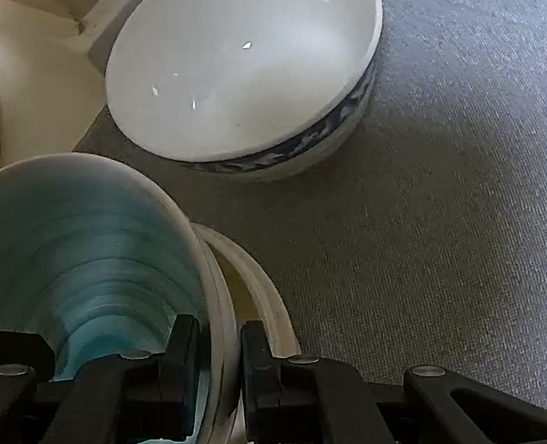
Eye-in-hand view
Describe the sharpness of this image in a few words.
Slightly soft, with little fine detail

How far away from the viewer does point (484,410) sit, in cm? Reply in plain English.
Roughly 8.1 cm.

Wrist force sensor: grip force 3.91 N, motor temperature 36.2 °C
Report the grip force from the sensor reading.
The grip force is 3.91 N.

How far is the teal-glazed bowl @ (74,244) from me, looking through this camera, in cm? Reply in plain English.
17.6 cm.

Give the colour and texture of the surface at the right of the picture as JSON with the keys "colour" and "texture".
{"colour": "grey", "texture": "finely speckled"}

Compute the depth of point (116,199) in camera coordinates. (Unit: cm) Reply in plain English.
Depth: 16.1 cm.

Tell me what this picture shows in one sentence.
A black gripper straddles the rim of a bowl with a blue-green inside, with a white bowl that has a blue-patterned outside nearby on a grey surface.

